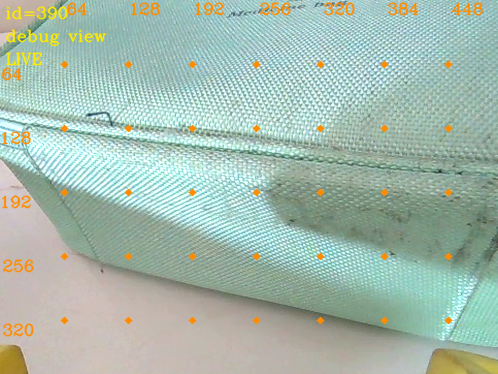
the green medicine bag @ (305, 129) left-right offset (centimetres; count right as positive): 2.3
